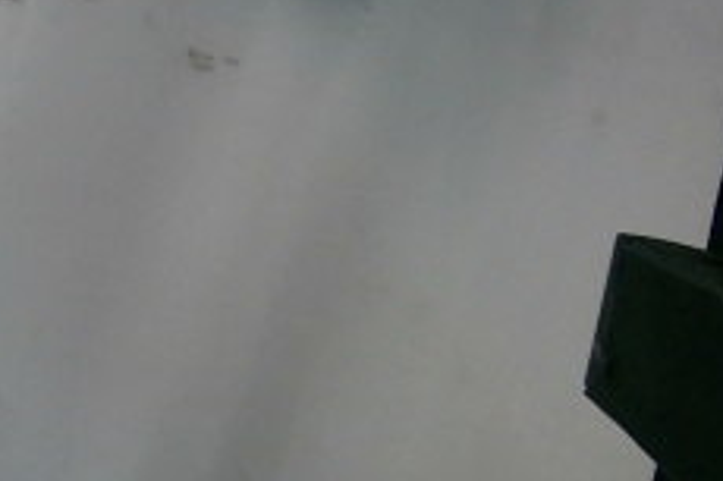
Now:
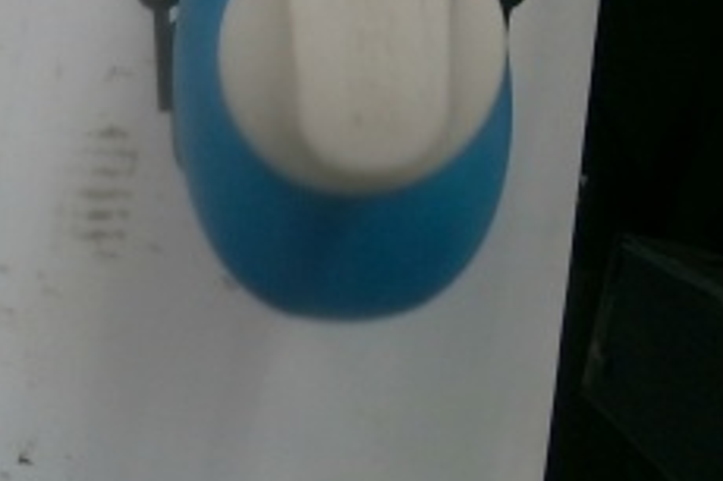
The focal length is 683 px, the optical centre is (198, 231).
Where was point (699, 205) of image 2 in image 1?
out of view
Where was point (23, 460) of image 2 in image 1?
out of view
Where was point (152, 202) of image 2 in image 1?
out of view
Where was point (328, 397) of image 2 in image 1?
[338, 260]
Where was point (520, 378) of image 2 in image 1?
hidden
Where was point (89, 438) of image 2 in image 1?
out of view
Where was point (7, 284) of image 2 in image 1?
out of view
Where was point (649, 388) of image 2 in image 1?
on the gripper
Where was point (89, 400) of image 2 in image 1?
out of view
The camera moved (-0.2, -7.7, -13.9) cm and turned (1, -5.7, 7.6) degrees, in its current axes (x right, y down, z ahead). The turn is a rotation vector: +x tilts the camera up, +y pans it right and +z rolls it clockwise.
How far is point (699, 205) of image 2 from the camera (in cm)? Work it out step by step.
In image 1: out of view, so can't triangulate
Depth by eye ≈ 41.7 cm
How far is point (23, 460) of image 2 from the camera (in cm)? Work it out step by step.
In image 1: out of view, so can't triangulate
Depth by eye ≈ 35.9 cm
